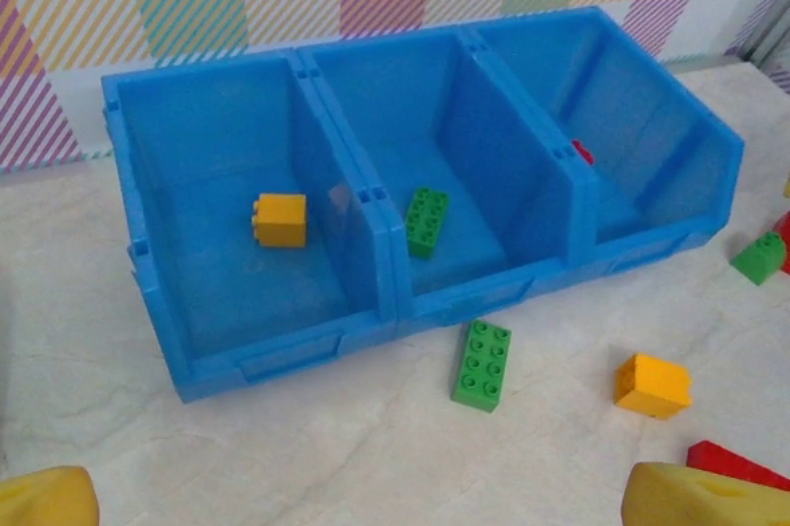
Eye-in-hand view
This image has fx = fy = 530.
Input: Which is closest to the gripper fingers — the green lego at (478, 383) or the yellow lego at (279, 220)?
(a) the yellow lego (b) the green lego
Output: (b) the green lego
